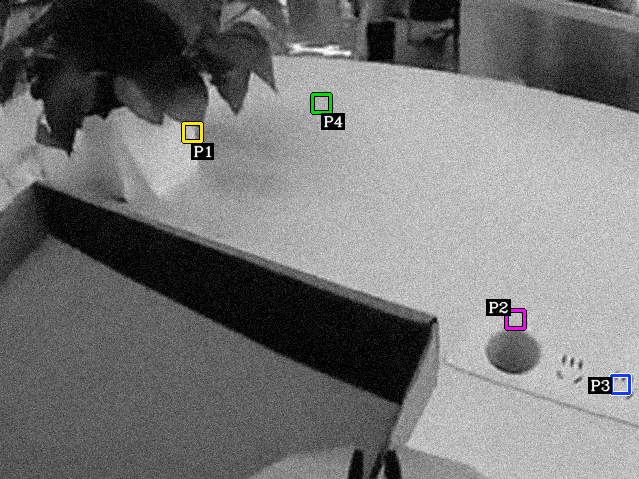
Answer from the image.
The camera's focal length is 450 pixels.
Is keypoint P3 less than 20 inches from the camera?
Yes.
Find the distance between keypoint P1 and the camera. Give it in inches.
The picture puts keypoint P1 at a depth of 21.4 inches.
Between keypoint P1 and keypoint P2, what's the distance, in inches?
A string stretched from keypoint P1 to keypoint P2 would measure 17.1 inches.
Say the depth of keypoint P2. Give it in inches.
From the lens, keypoint P2 is about 12.6 inches away.
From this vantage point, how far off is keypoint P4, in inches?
Along the camera's viewing axis, keypoint P4 is 28.3 inches out.
